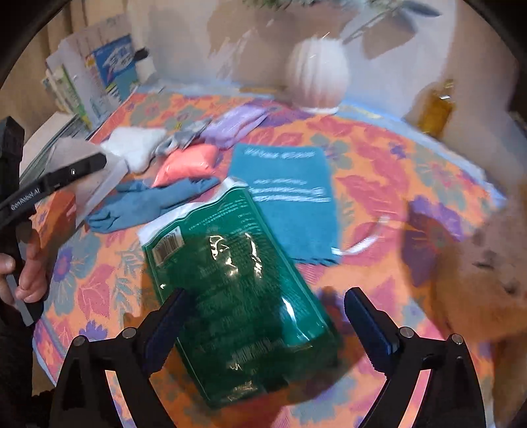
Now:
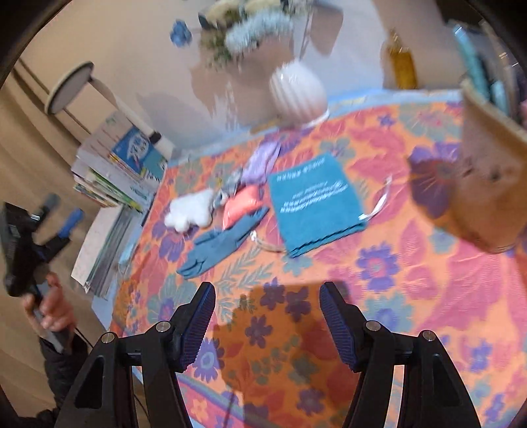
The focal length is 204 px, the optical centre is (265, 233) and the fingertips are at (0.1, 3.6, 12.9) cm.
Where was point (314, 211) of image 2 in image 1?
[275, 212]
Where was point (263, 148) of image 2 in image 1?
[245, 109]
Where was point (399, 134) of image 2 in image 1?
[407, 172]
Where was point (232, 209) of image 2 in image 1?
[174, 164]
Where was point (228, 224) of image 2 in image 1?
[161, 181]
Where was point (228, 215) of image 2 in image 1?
[166, 169]
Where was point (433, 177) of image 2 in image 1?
[427, 238]
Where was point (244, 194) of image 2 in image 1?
[197, 151]
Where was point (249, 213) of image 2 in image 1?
[192, 178]
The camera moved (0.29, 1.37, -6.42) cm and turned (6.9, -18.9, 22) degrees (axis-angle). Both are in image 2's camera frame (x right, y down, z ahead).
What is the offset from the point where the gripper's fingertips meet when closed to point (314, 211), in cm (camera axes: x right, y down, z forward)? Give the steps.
Match in image 1: (275, 212)
Lens distortion: small
With the camera's turn undone = (275, 212) rotated by (-6.9, 18.9, -22) degrees = (340, 220)
Shift in x = 340 - 314 = 26 px
Pixels from centre = 340 - 265 = 75 px
Depth = (focal length × move right - pixels from centre × move ahead) / shift = (204 × 0.29 - 75 × (-6.42)) / 26 = (59.16 - (-481.5)) / 26 = 540.66 / 26 = 20.8 cm
Right of the camera = (x - centre x) × depth / focal length = (314 - 265) × 20.8 / 204 = 5.0 cm
Down from the camera = (y - centre y) × depth / focal length = (211 - 233) × 20.8 / 204 = -2.2 cm
Offset = (right, down, depth) - fingertips = (5.0, -2.2, 20.8) - (0.1, 3.6, 12.9) = (4.9, -5.8, 7.9) cm
Between the fingers? no
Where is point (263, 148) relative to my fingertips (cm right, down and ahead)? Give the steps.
Match in image 1: (245, 109)
Lens distortion: too large to triangulate
Depth by eye ≈ 30.8 cm
Right of the camera ≈ -0.4 cm
Down from the camera ≈ -13.7 cm
Offset = (right, down, depth) - fingertips = (-0.4, -13.7, 30.8) - (0.1, 3.6, 12.9) = (-0.5, -17.3, 17.9) cm
Between the fingers? no
